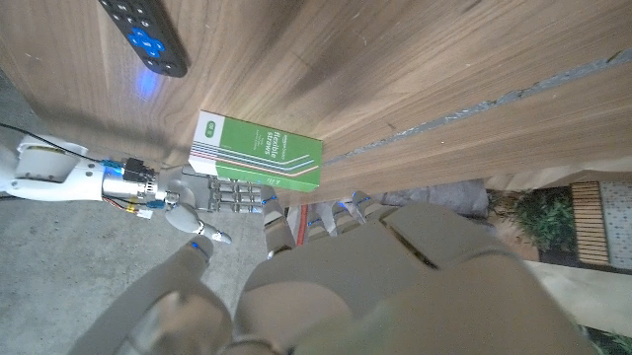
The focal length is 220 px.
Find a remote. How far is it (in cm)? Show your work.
Location: (146, 35)
Edges: (131, 45), (169, 18)
Span in the image = sqrt((169 - 131)**2 + (45 - 18)**2) = 47 px
Real span ~ 4.1 cm
Depth = focal length * real span / span in the image = 220 * 4.1 / 47 = 19.2 cm
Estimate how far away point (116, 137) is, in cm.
45.7
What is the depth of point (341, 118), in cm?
31.3
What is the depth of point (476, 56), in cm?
20.0
